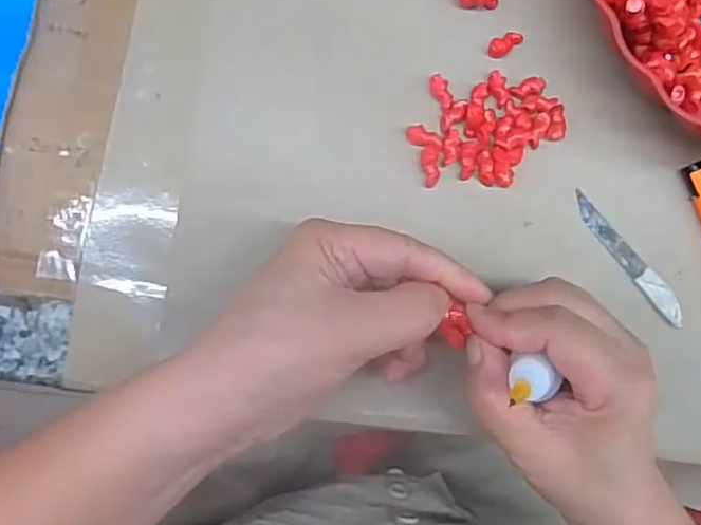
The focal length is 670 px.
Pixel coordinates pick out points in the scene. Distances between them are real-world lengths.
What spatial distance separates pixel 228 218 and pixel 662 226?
0.211 meters

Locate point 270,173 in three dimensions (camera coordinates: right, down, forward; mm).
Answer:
(-35, -43, 320)

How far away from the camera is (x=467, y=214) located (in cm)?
31.8

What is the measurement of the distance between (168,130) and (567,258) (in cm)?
19.8

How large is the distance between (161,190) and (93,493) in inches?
5.05

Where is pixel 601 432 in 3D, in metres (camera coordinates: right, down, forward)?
(0.097, 0.064, 0.251)

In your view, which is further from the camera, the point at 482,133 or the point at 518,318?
the point at 482,133

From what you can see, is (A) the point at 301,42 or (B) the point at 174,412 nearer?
(B) the point at 174,412

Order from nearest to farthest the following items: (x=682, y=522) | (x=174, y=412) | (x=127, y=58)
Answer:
1. (x=174, y=412)
2. (x=682, y=522)
3. (x=127, y=58)

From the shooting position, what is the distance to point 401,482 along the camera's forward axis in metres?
0.395

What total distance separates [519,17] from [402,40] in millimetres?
61

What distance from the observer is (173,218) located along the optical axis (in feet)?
1.034

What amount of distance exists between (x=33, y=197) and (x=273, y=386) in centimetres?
14.9

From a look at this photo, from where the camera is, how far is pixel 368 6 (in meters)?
0.324

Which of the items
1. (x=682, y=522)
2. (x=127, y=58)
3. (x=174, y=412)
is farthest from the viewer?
(x=127, y=58)

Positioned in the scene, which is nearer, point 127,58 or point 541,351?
point 541,351

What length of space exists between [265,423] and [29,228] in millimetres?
142

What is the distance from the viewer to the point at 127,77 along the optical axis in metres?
0.320

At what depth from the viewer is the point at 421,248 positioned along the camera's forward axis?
0.277 metres

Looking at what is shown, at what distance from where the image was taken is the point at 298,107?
0.322 meters

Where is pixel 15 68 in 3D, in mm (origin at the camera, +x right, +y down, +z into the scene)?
(-146, -88, 316)

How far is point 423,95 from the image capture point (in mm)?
320

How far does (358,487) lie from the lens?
37.4 cm
